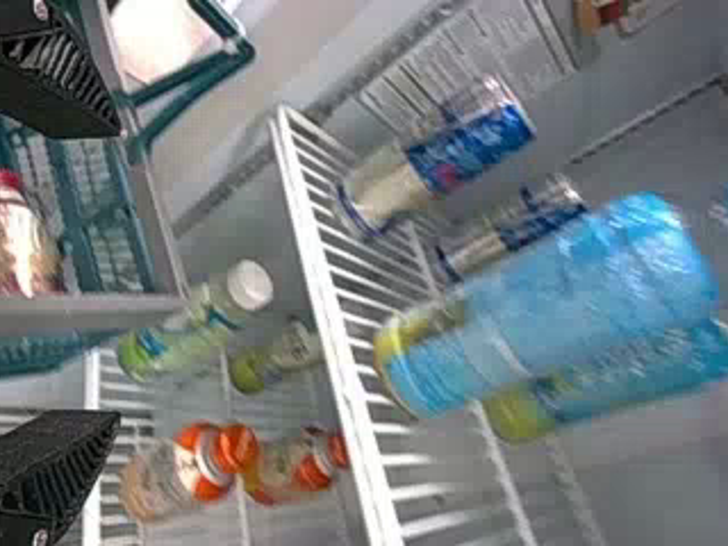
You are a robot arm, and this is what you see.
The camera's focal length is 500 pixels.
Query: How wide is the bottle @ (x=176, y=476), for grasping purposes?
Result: approx. 5.7 cm
